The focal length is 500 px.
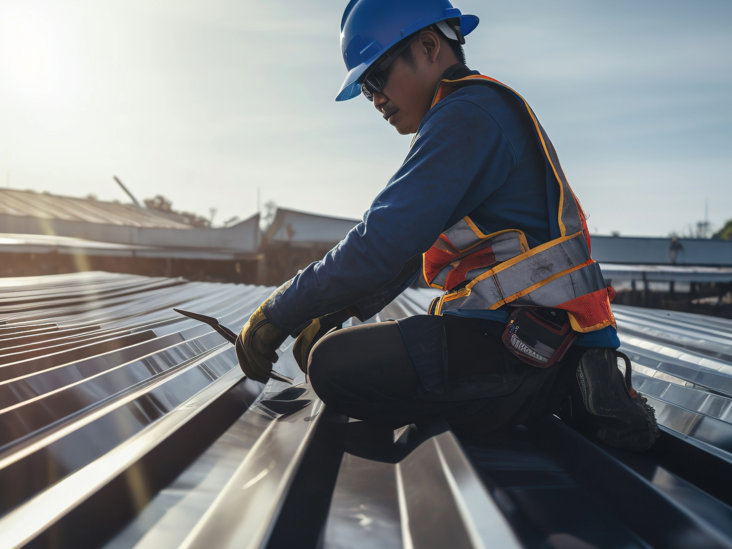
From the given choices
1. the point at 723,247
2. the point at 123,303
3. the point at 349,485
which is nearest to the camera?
the point at 349,485

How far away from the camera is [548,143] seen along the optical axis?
1299 millimetres

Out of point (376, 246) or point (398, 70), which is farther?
point (398, 70)

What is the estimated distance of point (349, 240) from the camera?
1261 millimetres

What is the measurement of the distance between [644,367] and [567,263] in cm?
116

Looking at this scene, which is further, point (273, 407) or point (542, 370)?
point (273, 407)

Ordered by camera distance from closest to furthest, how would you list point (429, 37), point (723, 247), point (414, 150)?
point (414, 150)
point (429, 37)
point (723, 247)

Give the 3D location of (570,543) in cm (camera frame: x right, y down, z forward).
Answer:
(35, 46, 80)

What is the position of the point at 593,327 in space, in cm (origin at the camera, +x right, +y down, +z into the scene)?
(59, 14, 124)

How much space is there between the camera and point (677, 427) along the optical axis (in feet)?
4.33

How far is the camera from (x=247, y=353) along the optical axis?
146 cm

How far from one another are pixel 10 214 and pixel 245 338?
73.8 ft

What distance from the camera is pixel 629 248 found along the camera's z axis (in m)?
20.7

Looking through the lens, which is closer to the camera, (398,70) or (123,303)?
(398,70)

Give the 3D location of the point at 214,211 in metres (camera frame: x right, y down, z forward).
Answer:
(-13.85, -5.81, 48.03)

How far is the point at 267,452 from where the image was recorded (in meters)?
1.16

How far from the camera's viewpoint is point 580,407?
1.25m

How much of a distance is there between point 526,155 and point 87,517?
1.25 metres

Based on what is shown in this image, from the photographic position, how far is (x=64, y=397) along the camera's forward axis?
1400 mm

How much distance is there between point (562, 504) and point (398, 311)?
3.02m

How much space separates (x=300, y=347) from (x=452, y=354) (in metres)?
0.60

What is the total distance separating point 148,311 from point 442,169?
2.66m

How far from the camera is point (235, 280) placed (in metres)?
21.7
